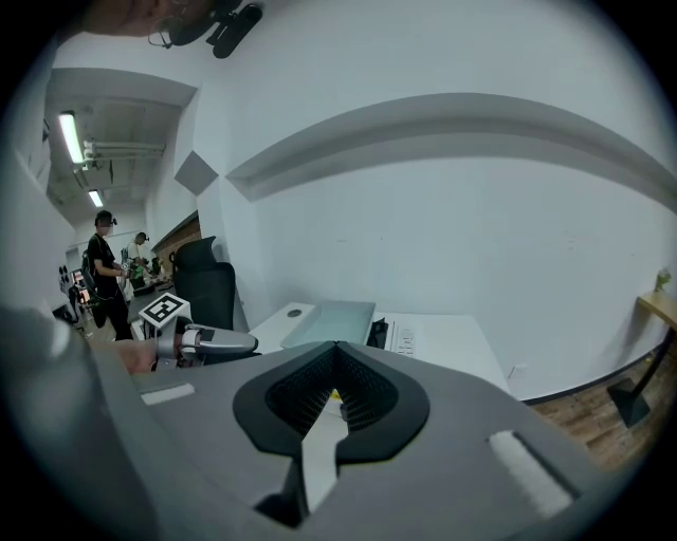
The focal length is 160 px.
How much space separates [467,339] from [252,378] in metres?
0.538

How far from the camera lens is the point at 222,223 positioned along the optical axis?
28.11 inches

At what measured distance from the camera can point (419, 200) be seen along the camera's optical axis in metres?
0.532

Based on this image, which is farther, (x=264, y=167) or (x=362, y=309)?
(x=264, y=167)

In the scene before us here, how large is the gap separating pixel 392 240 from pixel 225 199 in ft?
2.822

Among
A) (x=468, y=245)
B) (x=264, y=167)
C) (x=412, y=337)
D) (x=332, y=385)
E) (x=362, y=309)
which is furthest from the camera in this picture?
(x=264, y=167)

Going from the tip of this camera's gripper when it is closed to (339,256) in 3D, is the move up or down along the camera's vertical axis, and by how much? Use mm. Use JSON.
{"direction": "up", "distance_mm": 97}

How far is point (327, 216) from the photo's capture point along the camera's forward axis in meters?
0.692

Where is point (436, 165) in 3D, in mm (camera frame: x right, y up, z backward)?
(350, 368, -475)

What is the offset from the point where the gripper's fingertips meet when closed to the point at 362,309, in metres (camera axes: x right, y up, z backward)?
(0.064, -0.059, -0.299)

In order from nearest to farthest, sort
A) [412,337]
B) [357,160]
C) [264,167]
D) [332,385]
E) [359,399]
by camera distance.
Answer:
[359,399], [332,385], [412,337], [357,160], [264,167]

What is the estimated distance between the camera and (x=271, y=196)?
790mm

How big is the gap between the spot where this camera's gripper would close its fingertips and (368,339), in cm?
27.2

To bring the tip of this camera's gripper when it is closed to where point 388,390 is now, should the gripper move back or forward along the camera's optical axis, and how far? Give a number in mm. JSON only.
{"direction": "back", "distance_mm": 47}

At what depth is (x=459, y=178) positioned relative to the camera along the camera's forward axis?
17.84 inches

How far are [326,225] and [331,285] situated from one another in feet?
0.936

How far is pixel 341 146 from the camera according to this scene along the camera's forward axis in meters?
0.591

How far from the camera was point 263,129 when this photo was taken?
1.754 feet

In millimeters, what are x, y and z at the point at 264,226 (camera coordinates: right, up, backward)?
(-431, 226, -854)

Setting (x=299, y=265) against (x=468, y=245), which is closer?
(x=468, y=245)

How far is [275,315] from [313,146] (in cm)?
77.5

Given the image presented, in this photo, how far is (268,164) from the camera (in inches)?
27.84

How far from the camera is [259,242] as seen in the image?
35.37 inches

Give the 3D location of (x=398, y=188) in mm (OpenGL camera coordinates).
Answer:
(220, 294, -552)

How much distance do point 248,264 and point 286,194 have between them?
0.448m

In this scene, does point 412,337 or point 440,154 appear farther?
point 440,154
